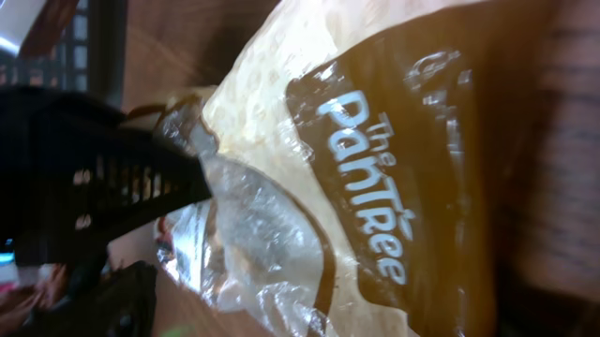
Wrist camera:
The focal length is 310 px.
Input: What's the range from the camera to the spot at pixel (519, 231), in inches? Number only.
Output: 3.1
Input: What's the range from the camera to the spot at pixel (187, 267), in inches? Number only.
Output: 6.6
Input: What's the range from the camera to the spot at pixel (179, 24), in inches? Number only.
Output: 10.1
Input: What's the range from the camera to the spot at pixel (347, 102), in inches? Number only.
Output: 3.2
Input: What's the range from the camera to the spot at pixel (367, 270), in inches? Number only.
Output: 3.6
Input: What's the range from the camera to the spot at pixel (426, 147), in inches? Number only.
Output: 2.9
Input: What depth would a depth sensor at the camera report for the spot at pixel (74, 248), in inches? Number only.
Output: 4.9
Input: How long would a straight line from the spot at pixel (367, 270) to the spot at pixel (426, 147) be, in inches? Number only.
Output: 1.7
